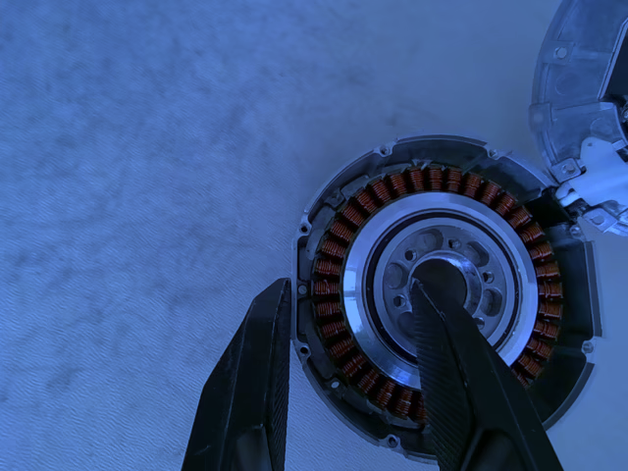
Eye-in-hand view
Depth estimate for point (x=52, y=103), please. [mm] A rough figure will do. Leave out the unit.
146
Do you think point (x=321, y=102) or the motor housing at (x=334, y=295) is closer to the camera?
motor housing at (x=334, y=295)
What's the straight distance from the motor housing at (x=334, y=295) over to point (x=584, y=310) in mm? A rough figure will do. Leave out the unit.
71
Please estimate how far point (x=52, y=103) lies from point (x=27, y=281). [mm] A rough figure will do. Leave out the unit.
68
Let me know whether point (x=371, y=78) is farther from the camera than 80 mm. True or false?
True.
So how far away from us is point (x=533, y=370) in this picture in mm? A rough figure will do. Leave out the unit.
107
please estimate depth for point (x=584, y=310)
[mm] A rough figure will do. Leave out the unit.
108
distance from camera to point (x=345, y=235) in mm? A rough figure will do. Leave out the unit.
110
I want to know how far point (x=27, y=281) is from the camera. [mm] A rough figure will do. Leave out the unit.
127
